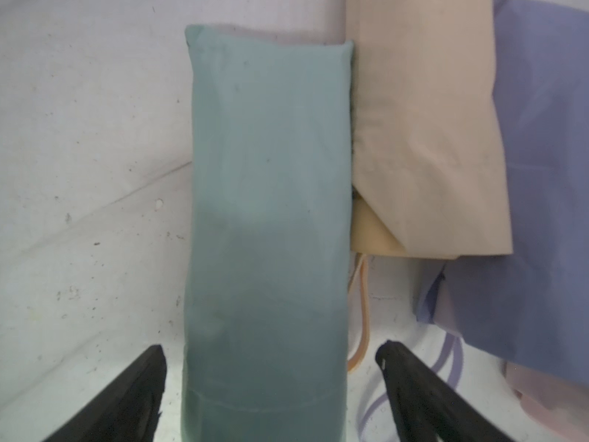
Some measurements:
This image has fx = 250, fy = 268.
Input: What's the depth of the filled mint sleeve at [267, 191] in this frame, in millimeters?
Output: Roughly 92 mm
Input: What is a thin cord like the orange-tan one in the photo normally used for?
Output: Tying or fastening things
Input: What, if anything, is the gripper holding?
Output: Nothing
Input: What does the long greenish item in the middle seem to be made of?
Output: Its outside seems to be made of soft fabric.
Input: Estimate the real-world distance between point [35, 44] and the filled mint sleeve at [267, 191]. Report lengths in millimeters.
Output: Roughly 144 mm
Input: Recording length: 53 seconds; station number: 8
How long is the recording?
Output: 53 seconds
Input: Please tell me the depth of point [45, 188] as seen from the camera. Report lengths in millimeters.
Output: Roughly 110 mm
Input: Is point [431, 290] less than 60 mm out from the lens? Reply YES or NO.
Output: NO
